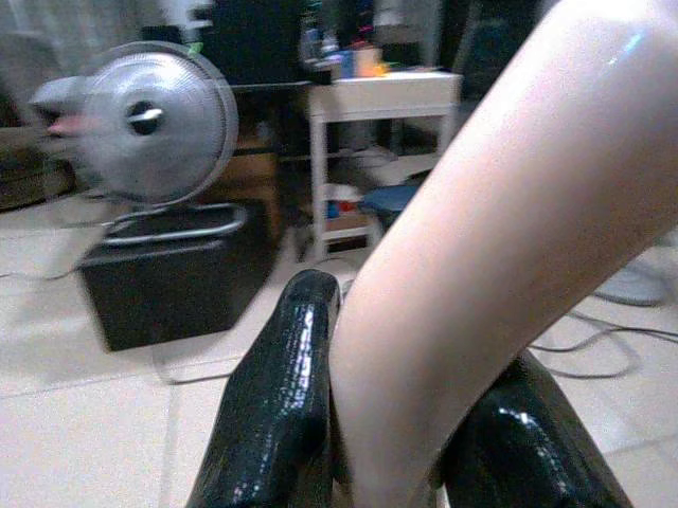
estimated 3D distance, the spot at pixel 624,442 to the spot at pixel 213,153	113.9 centimetres
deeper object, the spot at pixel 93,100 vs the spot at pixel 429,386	The spot at pixel 93,100
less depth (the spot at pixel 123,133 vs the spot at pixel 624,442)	The spot at pixel 624,442
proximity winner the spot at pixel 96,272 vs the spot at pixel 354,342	The spot at pixel 354,342
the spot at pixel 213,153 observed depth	108.8 centimetres
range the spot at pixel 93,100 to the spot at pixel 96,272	41.8 centimetres
